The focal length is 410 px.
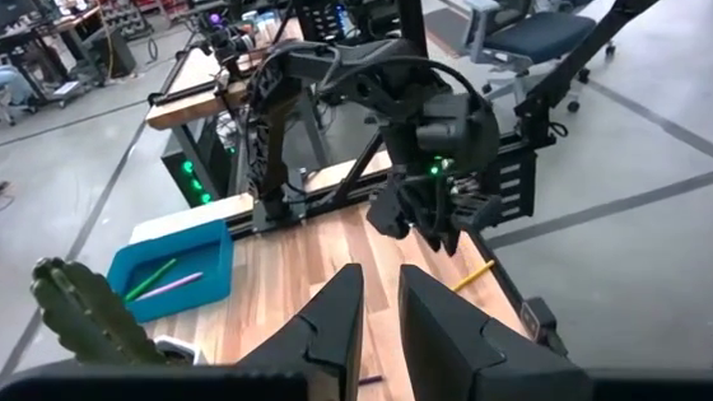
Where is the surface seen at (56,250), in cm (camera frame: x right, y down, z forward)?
(-210.9, 34.9, 282.3)

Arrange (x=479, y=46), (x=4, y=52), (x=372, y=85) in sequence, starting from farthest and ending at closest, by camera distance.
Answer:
(x=4, y=52)
(x=479, y=46)
(x=372, y=85)

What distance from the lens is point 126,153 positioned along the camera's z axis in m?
3.897

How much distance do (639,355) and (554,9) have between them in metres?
2.154

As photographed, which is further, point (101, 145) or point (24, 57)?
point (24, 57)

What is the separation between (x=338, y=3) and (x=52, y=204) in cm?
297.9

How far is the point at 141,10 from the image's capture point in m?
7.011

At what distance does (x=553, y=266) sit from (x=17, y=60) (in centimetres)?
666.5

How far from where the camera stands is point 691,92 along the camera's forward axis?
8.324 feet

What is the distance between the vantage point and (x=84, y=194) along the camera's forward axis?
134.38 inches

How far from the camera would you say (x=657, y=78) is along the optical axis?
9.013 ft

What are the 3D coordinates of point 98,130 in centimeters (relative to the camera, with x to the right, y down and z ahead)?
(-291.6, -79.1, 460.0)

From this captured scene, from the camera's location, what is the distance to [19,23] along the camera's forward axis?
5333mm

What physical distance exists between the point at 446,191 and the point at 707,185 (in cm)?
211.2

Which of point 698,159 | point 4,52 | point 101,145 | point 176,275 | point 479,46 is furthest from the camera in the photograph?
point 4,52

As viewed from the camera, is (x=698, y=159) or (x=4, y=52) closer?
(x=698, y=159)

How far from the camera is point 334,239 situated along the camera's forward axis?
869mm

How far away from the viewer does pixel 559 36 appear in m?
2.299

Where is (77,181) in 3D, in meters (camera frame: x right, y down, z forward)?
(-2.529, -0.173, 3.659)

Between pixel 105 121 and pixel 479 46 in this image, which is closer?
pixel 479 46

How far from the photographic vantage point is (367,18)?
6.063 feet

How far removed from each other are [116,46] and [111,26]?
371 mm

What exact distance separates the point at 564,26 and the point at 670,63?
1.073 metres
